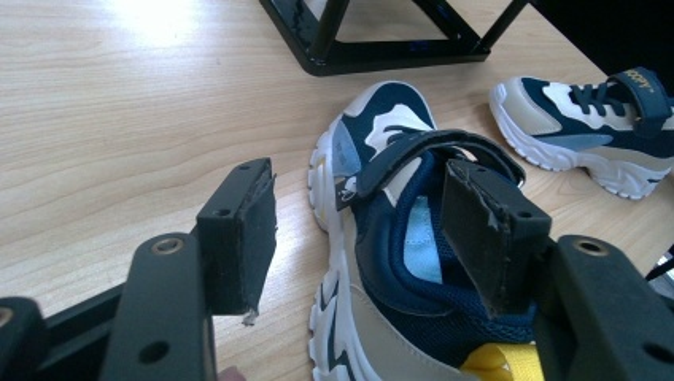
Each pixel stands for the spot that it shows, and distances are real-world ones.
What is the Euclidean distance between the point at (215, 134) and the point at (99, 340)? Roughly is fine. Looks like 18 centimeters.
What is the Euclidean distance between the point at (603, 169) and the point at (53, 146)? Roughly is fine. Looks like 46 centimeters.
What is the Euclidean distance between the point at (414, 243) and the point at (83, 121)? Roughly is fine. Looks like 20 centimeters.
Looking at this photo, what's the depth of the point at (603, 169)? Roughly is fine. The depth is 36 centimeters.
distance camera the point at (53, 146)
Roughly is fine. 19 centimeters or so.
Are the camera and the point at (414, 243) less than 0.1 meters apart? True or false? False.
